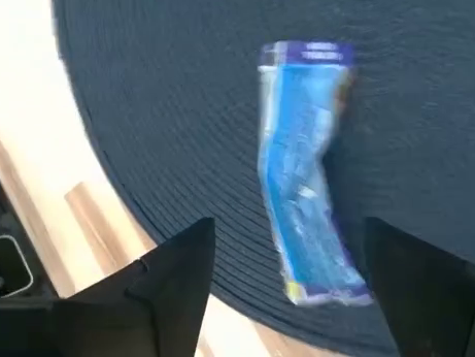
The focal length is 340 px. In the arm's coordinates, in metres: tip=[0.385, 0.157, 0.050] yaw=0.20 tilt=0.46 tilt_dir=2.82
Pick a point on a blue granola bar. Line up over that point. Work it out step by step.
Blue granola bar: at (303, 171)
Spot straight below the gripper: (321, 202)
Gap right in the image ≈ -0.008 m
Gap up in the image ≈ 0.014 m
Image right, in the arm's axes = (cos(yaw), sin(yaw)) = (cos(0.20), sin(0.20)) = (0.980, 0.199)
Image up, in the arm's axes = (-sin(yaw), cos(yaw)) = (-0.199, 0.980)
Move = gap right × image right + gap up × image up = -0.008 × (0.980, 0.199) + 0.014 × (-0.199, 0.980) = (-0.011, 0.012) m
New position = tip + move = (0.385, 0.157) + (-0.011, 0.012) = (0.374, 0.169) m
Distance to move = √((-0.011)² + 0.012²) = 0.016 m
Lined up to begin with (within 0.02 m)? 0.016 < 0.02, so yes
